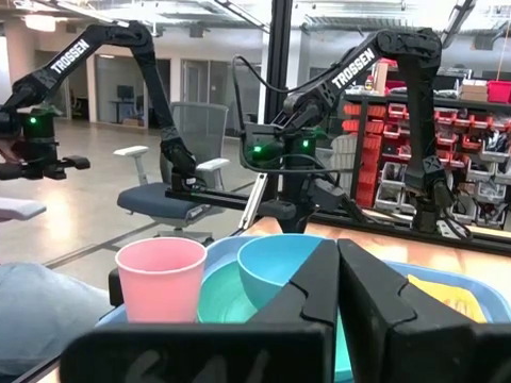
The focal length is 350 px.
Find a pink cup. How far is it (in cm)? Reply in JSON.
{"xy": [161, 262], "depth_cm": 35.5}
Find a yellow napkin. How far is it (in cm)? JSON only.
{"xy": [451, 296], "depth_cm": 49.1}
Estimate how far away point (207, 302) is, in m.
0.403
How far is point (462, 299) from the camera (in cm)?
48.2
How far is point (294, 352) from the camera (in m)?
0.036
